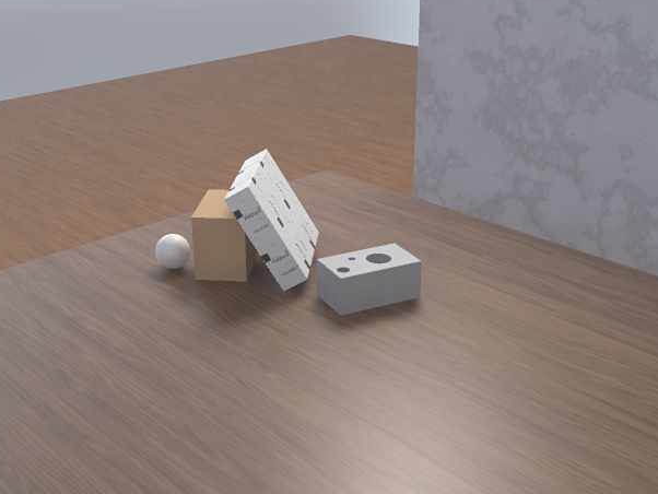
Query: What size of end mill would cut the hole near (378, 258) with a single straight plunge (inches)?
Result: Approx. 1.1 inches
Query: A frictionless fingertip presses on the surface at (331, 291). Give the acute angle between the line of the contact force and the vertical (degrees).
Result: Approx. 90 degrees
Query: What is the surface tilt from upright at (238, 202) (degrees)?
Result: Approx. 0 degrees
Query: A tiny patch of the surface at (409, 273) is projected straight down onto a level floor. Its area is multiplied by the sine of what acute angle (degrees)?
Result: Approx. 0 degrees
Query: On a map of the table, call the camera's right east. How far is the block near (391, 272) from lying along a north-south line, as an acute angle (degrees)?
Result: Approx. 63 degrees
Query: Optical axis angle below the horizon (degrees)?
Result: Approx. 23 degrees
